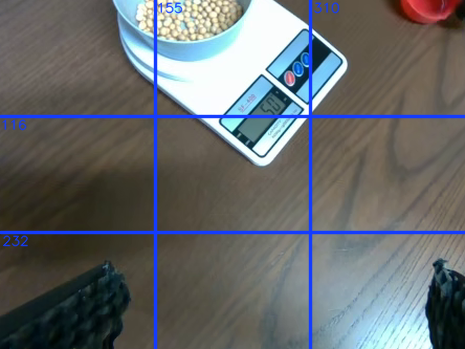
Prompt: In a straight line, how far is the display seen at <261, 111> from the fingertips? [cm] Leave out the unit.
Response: 25.4

